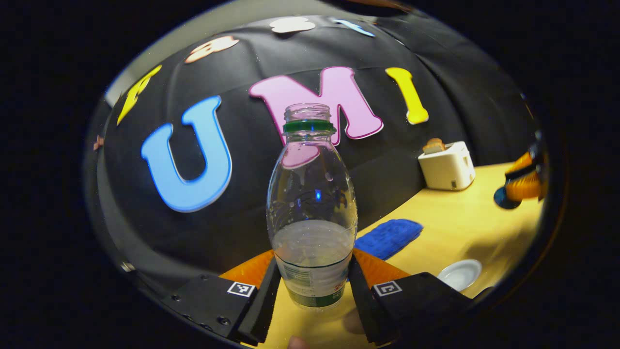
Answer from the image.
how far the spot at x=258, y=139 from the spot at x=263, y=266
Measure in centimeters.
About 35.2 cm
Could you estimate how far the spot at x=346, y=199 is from the camera (centimeters)?
About 9.3 cm
The spot at x=263, y=266: more than 6 cm from the lens or not? Yes or no?
Yes
what depth is the spot at x=304, y=255 at
Measure in centimeters.
About 8.6 cm
Camera distance of the spot at x=258, y=139 (centimeters)?
About 37.8 cm
Does the camera see the spot at x=388, y=113 at a greater distance than the spot at x=255, y=149? Yes or no?
Yes
Find the distance between the spot at x=202, y=205 and the camera. Measure in centimeters.
About 35.4 cm
